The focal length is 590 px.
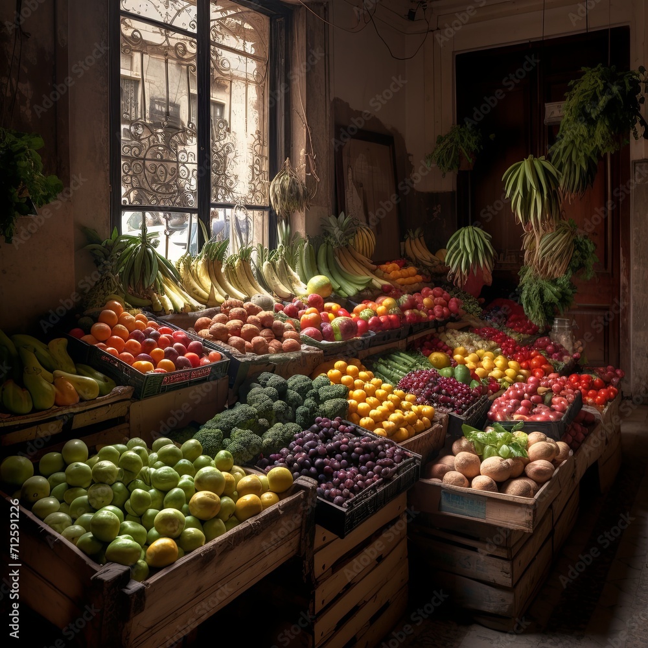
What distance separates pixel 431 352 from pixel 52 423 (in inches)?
113

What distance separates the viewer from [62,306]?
2.96m

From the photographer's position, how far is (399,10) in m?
6.36

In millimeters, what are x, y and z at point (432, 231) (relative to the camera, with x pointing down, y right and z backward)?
(-1037, 1210, -6582)

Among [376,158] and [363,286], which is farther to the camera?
[376,158]

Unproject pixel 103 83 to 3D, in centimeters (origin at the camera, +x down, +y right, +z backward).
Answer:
(-137, -126, -336)

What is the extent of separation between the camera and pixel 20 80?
2713mm

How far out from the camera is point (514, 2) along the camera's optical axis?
602 cm

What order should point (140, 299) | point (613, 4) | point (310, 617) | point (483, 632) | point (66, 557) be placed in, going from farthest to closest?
point (613, 4) → point (140, 299) → point (483, 632) → point (310, 617) → point (66, 557)

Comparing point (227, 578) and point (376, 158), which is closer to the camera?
point (227, 578)

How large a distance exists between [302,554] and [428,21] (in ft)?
19.9

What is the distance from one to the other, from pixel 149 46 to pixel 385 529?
3.33 metres

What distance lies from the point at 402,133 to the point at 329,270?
2491 millimetres

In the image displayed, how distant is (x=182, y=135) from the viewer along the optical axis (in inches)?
164

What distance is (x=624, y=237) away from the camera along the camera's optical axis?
5863 millimetres

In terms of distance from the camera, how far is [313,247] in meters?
4.92

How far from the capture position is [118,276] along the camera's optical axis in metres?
3.31

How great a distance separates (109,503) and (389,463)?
1.18 m

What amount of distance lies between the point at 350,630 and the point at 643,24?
578 centimetres

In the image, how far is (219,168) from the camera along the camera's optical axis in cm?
449

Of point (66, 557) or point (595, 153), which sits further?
point (595, 153)

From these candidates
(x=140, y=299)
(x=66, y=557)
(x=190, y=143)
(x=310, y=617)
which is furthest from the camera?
(x=190, y=143)

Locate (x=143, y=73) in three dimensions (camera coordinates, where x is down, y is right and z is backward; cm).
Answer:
(-163, -118, -385)
